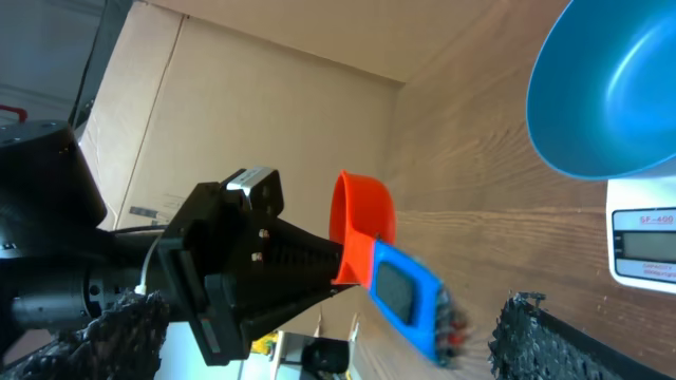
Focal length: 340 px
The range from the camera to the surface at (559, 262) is 36.6 centimetres.
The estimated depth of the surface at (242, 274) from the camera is 18.1 centimetres.
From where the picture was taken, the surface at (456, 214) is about 58.4 centimetres away.
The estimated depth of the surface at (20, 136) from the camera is 17.1 centimetres.
